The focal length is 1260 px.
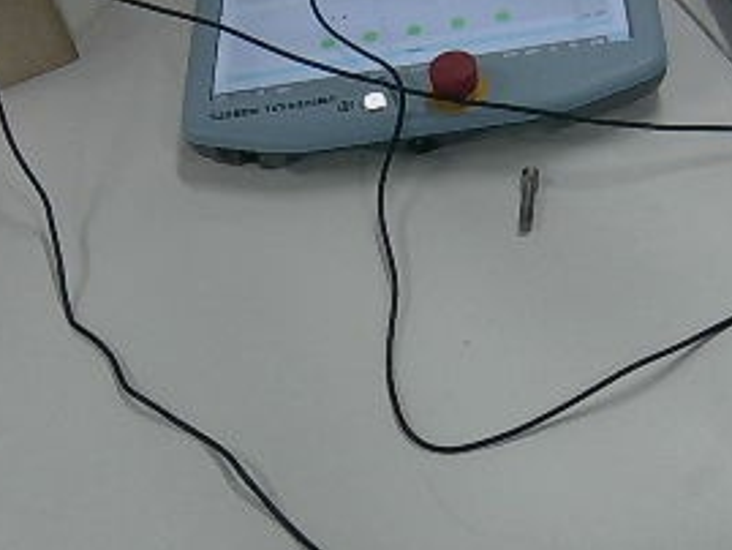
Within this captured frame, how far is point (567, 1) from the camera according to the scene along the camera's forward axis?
0.80 metres

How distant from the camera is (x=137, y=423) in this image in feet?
2.27

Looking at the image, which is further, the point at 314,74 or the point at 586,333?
the point at 314,74

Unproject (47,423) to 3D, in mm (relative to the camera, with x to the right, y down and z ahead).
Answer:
(-178, 83, 705)

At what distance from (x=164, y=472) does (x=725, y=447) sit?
0.950 feet

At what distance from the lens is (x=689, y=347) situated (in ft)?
2.15

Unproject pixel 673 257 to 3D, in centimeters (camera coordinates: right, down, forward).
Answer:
(16.9, -1.0, 69.5)

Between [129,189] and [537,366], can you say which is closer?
[537,366]

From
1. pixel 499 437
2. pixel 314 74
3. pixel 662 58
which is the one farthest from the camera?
pixel 314 74

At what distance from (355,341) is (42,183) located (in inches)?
10.25

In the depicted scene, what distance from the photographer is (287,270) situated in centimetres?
74.2

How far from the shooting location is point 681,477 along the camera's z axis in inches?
23.83

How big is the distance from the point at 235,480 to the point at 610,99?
0.32 meters

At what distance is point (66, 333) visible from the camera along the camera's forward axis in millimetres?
744

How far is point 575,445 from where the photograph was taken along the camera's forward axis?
63.0 cm

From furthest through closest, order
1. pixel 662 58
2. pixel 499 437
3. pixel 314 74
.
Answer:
pixel 314 74
pixel 662 58
pixel 499 437

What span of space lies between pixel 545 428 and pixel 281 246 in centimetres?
20.7

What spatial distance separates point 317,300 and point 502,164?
0.464ft

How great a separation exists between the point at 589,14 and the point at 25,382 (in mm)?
402

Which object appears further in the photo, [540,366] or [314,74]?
[314,74]

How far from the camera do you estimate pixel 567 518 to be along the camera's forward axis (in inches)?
23.74

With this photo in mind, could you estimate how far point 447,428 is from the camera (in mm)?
651

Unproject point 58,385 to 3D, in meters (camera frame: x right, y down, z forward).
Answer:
(-0.175, 0.063, 0.721)
